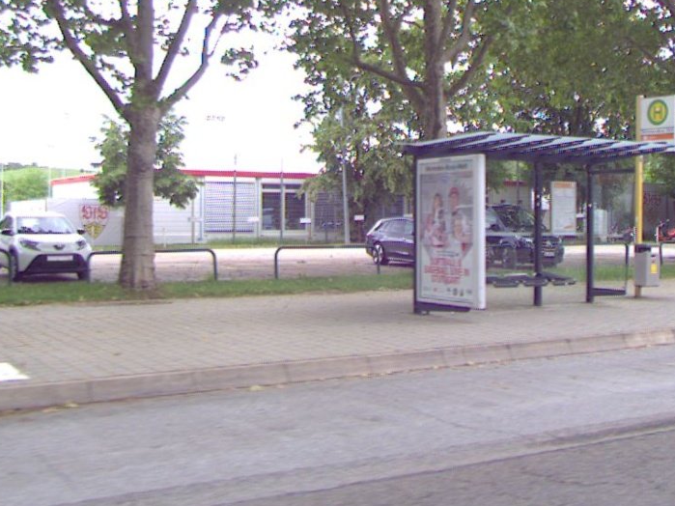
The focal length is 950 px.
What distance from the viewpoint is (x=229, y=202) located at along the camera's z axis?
151ft

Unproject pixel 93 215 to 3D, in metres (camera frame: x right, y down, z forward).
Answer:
(-10.52, -1.55, 40.80)

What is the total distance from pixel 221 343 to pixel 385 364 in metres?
1.75

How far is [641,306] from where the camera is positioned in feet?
46.5

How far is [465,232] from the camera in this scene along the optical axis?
1284 centimetres

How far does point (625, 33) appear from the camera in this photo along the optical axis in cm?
3154

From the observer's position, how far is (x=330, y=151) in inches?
1746

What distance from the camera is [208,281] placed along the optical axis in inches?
741

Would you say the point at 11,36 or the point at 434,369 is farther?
the point at 11,36

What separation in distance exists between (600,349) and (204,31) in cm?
1196

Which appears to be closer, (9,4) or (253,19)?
(9,4)

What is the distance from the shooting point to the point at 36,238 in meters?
21.2

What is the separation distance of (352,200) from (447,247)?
3279 cm

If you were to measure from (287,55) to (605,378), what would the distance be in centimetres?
1458

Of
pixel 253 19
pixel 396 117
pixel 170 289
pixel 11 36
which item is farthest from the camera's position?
pixel 396 117

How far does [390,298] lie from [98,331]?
505 cm

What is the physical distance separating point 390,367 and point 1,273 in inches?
551

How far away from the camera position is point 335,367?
9.70 meters

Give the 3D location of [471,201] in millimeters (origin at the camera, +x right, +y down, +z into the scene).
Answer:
(1790, -673, 12745)

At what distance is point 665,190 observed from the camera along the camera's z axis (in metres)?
61.4

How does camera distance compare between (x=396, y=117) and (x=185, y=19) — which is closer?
(x=185, y=19)

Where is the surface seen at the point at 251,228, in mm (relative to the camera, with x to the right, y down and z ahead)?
(-4253, -1212, 46912)

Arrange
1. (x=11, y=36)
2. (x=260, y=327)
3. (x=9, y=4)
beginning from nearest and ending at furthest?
1. (x=260, y=327)
2. (x=9, y=4)
3. (x=11, y=36)
